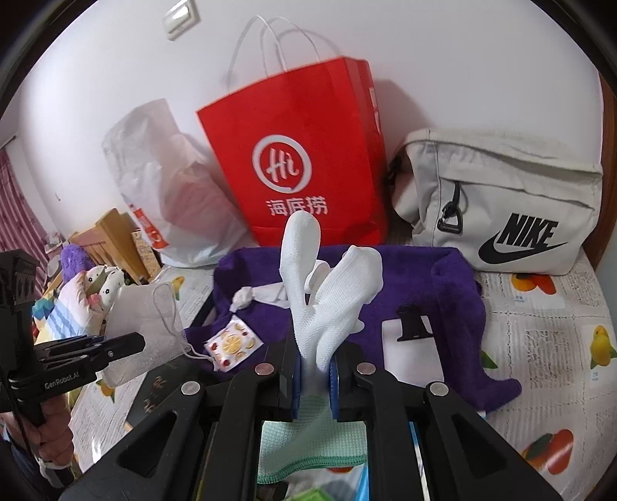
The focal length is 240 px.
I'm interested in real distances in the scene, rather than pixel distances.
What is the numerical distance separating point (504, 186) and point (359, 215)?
0.192 m

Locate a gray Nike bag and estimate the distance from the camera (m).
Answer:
(509,200), 0.198 m

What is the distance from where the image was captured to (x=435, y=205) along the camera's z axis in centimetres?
26.5

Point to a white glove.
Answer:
[328, 301]

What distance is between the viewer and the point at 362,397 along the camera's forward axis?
7.0cm

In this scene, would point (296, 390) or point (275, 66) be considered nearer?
point (296, 390)

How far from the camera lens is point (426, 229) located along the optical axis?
11.06 inches

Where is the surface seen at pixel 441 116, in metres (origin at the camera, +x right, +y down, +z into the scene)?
(0.196, -0.223, 0.275)

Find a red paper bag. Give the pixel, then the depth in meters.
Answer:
(305,162), 0.275 meters

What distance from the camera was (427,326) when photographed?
210mm

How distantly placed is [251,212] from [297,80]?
224 mm

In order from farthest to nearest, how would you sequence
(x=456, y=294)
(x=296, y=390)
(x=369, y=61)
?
(x=369, y=61) > (x=456, y=294) > (x=296, y=390)

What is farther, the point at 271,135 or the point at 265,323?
the point at 265,323

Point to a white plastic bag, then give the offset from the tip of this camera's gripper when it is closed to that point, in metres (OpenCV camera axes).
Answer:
[162, 185], offset (-0.235, -0.155, 0.171)

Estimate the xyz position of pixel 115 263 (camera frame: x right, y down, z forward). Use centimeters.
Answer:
(-109.0, 0.9, 96.8)

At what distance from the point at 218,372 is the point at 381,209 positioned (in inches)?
11.29

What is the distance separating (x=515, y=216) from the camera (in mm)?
199

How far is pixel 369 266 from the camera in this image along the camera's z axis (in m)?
0.100

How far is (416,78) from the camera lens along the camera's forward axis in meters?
0.248

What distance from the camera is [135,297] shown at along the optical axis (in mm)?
170

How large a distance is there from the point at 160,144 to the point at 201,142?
0.170 meters
